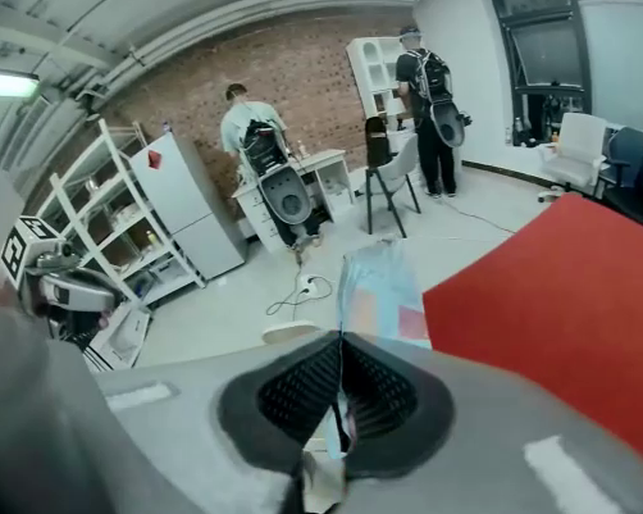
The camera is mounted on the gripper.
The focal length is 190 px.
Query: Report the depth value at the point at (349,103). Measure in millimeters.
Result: 1940
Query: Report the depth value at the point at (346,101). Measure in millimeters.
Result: 1927
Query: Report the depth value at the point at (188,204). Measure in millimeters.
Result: 1633
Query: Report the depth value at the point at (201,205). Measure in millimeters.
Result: 1678
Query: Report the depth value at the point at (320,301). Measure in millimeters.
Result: 1352
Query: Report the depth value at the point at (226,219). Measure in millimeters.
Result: 2061
